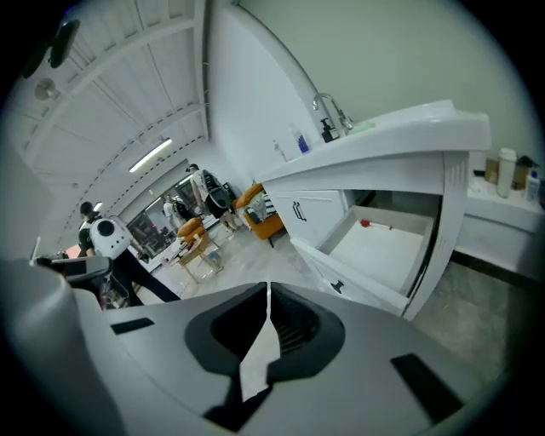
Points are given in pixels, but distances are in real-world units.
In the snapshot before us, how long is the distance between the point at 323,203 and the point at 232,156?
302.7 centimetres

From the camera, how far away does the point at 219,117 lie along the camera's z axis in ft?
6.899

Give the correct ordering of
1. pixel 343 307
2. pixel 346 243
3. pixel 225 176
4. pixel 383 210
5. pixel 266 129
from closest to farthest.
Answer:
pixel 343 307 → pixel 383 210 → pixel 346 243 → pixel 266 129 → pixel 225 176

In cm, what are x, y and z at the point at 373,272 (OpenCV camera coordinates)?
(24.8, 12.9, 25.0)

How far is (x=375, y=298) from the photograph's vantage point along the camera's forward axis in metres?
0.149

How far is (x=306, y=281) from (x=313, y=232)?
0.427m

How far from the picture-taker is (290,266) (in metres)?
1.112

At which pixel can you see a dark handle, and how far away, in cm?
(338, 286), 26.8 cm

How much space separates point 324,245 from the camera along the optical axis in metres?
0.372

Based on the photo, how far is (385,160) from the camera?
0.681ft

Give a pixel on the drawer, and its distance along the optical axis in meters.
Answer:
[378, 252], 0.281 meters

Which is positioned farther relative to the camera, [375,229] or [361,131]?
[361,131]

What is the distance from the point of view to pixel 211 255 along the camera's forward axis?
204.1 centimetres

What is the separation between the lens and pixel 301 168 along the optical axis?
0.421m

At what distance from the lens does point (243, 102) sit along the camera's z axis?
48.20 inches

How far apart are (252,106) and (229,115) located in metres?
0.857

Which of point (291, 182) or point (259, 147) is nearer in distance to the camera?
point (291, 182)

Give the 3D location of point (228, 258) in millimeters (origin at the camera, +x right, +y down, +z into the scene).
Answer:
(-629, 580, 1824)

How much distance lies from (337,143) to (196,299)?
0.360 meters
